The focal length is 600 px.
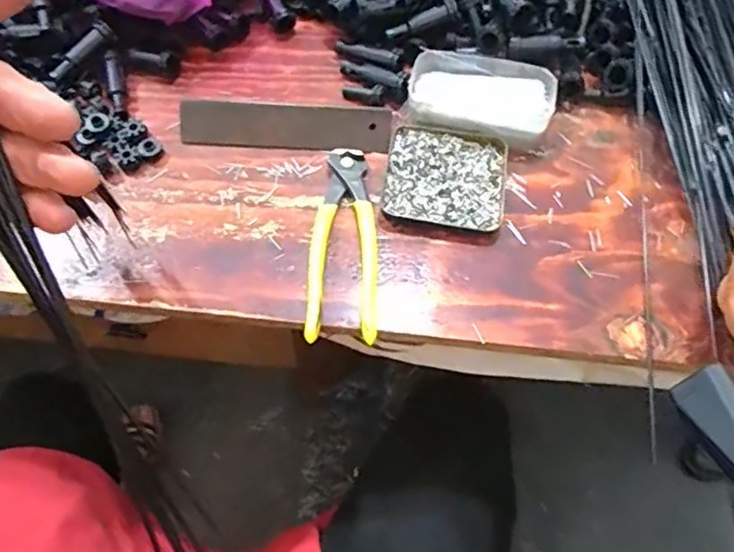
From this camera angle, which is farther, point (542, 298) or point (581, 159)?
point (581, 159)

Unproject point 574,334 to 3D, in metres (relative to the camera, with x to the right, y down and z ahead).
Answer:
(0.148, 0.042, 0.429)

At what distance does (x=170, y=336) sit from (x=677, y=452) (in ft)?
3.133

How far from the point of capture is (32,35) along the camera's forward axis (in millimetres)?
514

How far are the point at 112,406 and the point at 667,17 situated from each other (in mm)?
1035

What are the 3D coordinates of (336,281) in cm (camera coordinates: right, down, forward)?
(-2.3, 0.4, 44.9)

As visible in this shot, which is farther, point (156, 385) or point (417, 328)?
point (156, 385)

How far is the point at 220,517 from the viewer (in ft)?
3.508

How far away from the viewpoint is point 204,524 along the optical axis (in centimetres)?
106.3

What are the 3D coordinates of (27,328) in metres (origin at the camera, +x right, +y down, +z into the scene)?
(-0.669, 0.103, 1.186)

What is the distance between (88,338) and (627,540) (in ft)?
3.433

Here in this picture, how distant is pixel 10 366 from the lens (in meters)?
1.118

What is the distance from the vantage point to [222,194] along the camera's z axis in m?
0.487

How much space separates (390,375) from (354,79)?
0.692m

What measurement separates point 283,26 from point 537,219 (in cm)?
30.9

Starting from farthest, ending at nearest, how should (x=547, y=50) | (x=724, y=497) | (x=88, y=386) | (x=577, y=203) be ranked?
(x=88, y=386) > (x=724, y=497) > (x=547, y=50) > (x=577, y=203)

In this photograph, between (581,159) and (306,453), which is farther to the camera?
(306,453)

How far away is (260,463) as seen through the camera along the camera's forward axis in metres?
1.103

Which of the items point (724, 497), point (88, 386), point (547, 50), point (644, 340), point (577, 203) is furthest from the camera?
point (88, 386)

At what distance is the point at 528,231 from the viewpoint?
0.471 m

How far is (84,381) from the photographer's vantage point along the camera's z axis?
3.660ft

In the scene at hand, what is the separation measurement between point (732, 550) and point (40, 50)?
112.8 cm

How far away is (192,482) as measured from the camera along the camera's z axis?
1083 mm
